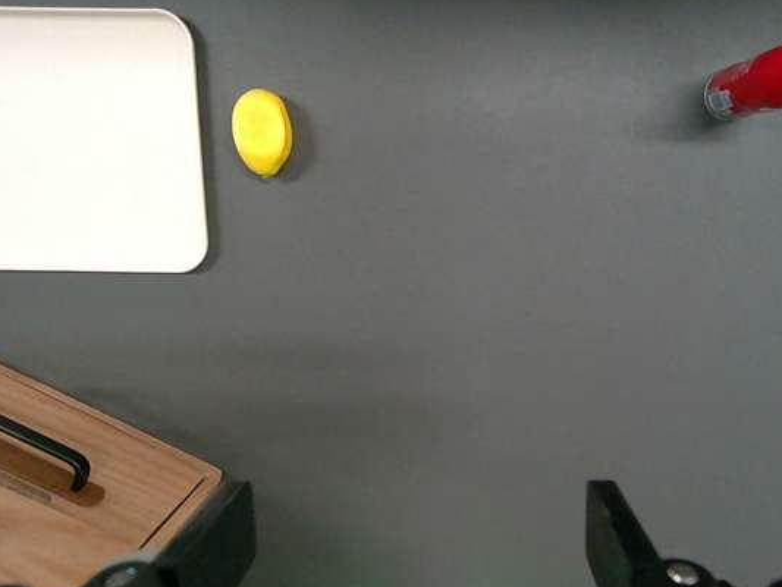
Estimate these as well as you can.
With x growing to the right, is centre_x minus the lemon's x greater than zero?
[a] no
[b] yes
[b] yes

Gust hitting the lemon on its outward-facing side: would it move right or left in the photo?
[a] right
[b] left
[a] right

